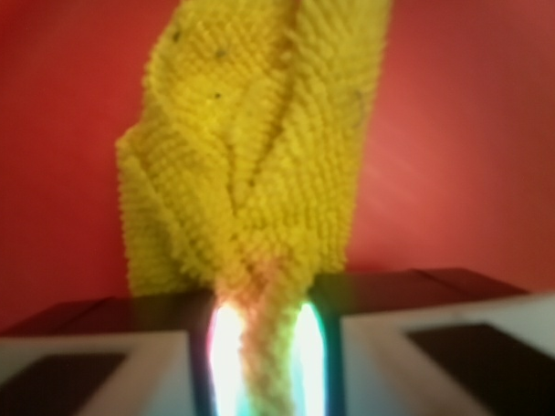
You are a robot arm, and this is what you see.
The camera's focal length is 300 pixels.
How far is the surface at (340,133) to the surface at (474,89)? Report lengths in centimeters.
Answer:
approximately 4.7 cm
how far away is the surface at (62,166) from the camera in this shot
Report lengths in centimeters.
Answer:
approximately 7.5 cm
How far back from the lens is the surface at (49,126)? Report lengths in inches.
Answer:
approximately 3.0 in
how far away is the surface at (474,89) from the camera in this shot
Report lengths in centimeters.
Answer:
approximately 8.9 cm
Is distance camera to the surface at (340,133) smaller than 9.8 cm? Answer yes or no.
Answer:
yes
